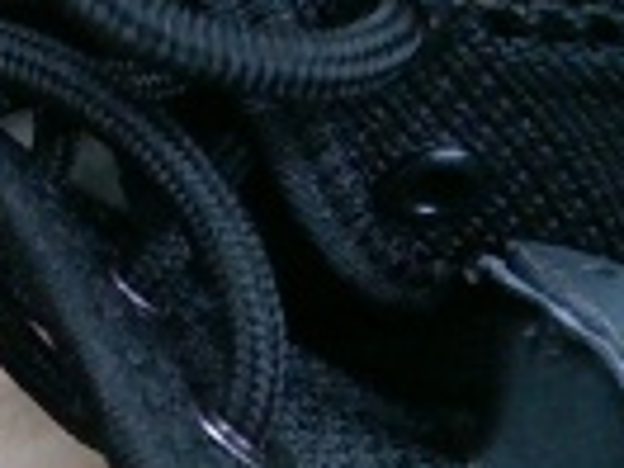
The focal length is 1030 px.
> how far away is the surface at (59, 172) from the camera in this shot
A rough figure will do.
4 inches.
> Tell me the distance from the camera to the surface at (205, 262). A rough figure will do.
3 inches.
> what's the real distance the surface at (59, 172) to the surface at (309, 333)
A rough figure will do.
1 inch.
> Checking: how far is the surface at (371, 78) from my camera right now? A rough figure will do.
4 inches.
> The surface at (281, 139) — depth? A rough figure will do.
4 inches.
> The surface at (579, 281): more than 2.9 inches from the lens or not?
Yes.
> I'm checking: the surface at (309, 333) further than 2 inches from the camera?
Yes.
> I want to know how far the surface at (489, 177) is from the camera. A rough figure will do.
4 inches.
